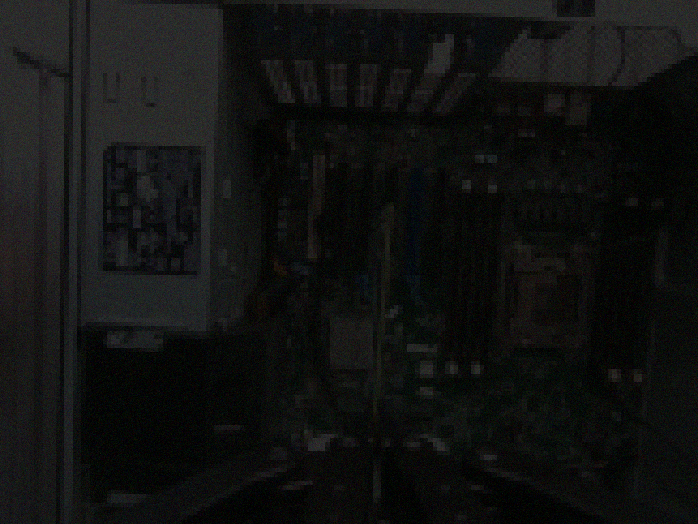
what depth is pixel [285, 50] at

248mm.

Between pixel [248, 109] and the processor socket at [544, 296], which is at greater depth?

the processor socket at [544, 296]

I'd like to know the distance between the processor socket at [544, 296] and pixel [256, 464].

It's about 327mm.

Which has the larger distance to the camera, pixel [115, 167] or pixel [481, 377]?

Pixel [481, 377] is further.

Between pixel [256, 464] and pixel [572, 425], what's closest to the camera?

I'd say pixel [256, 464].

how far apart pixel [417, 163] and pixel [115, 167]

Approximately 230mm.

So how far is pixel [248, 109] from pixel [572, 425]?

I get 366mm.

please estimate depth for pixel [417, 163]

It's roughly 359mm from the lens.

